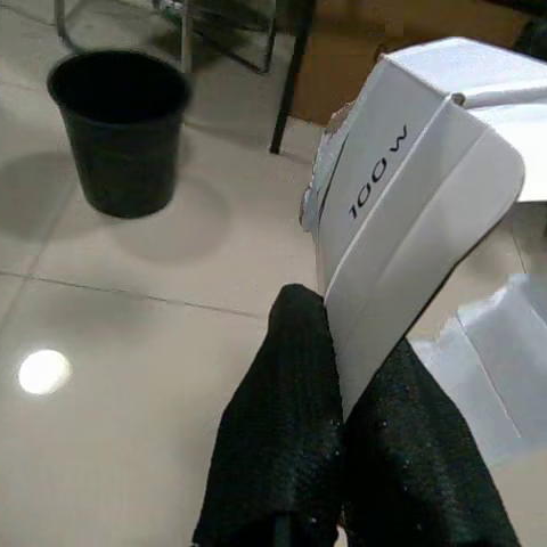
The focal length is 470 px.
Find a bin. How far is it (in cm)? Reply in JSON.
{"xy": [124, 127], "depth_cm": 79.9}
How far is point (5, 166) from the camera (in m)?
0.996
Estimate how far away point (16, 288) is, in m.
0.846
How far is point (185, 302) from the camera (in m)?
0.894
